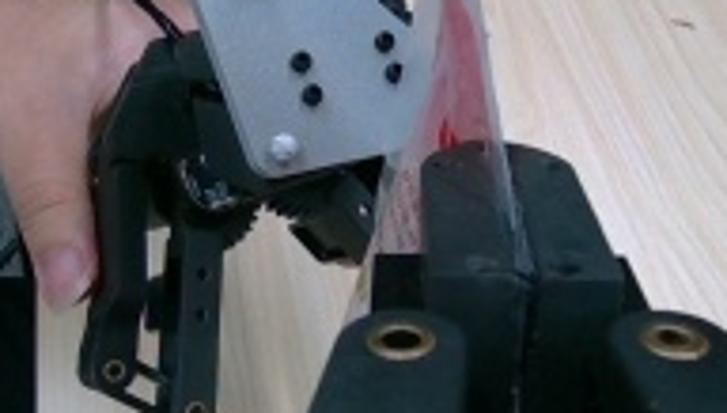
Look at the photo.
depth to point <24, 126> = 210 mm
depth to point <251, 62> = 173 mm
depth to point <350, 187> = 219 mm
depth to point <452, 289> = 78 mm
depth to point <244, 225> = 218 mm
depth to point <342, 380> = 67 mm
